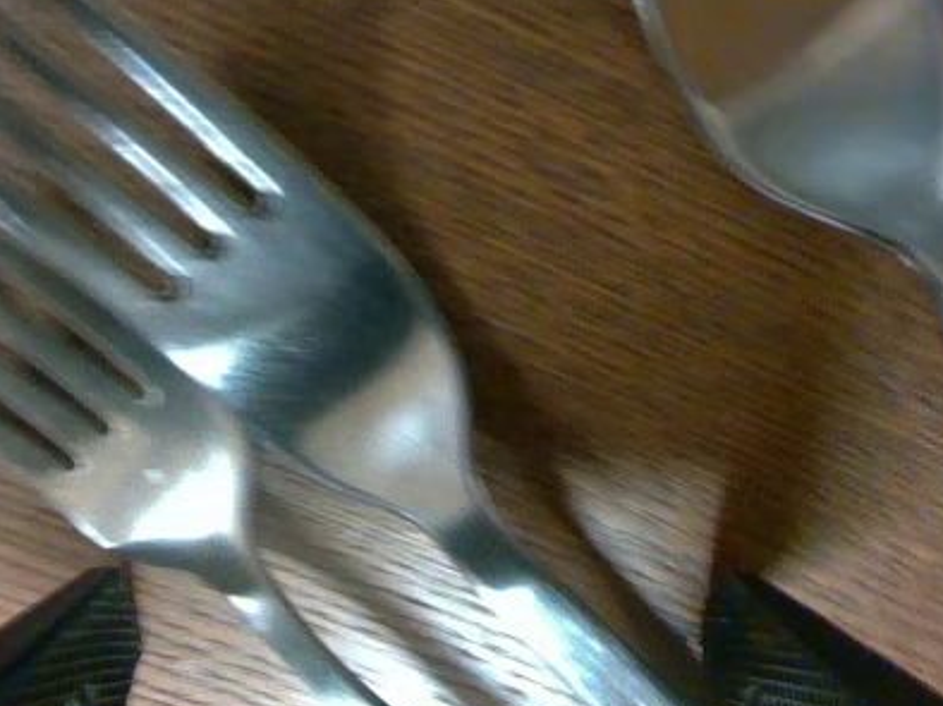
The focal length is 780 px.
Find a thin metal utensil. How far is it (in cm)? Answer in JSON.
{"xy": [300, 326], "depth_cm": 8.8}
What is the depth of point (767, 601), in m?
0.08
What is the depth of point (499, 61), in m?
0.08
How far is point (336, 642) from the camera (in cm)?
10.0
